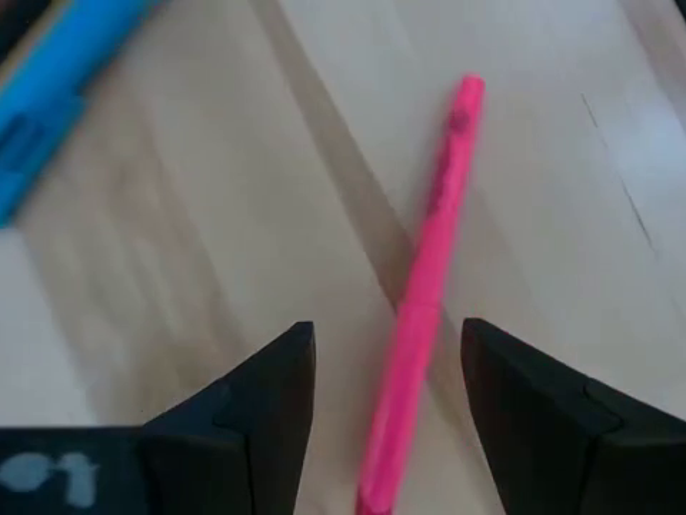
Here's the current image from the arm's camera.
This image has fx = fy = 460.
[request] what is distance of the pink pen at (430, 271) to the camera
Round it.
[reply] 5 in.
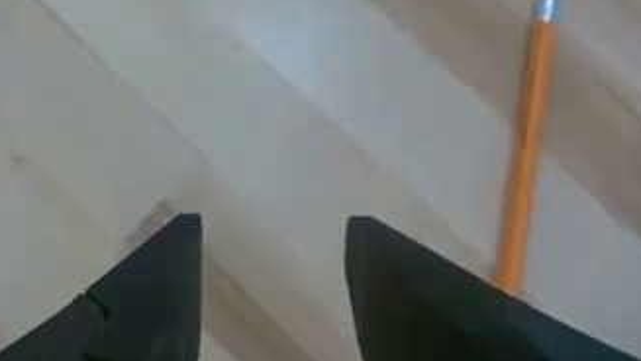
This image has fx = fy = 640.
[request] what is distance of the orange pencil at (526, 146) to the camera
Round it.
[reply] 10 in.
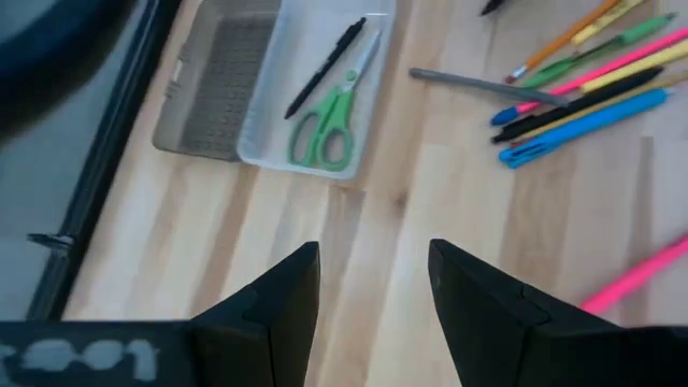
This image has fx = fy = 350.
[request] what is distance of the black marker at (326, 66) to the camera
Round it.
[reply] 15 in.
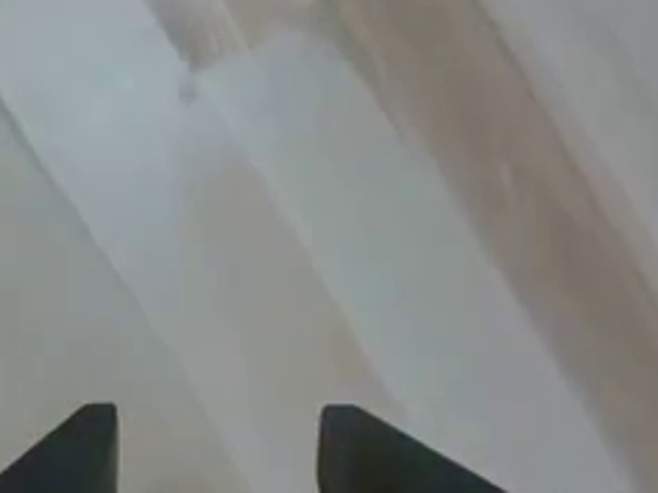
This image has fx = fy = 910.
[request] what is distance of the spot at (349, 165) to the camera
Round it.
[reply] 10 in.
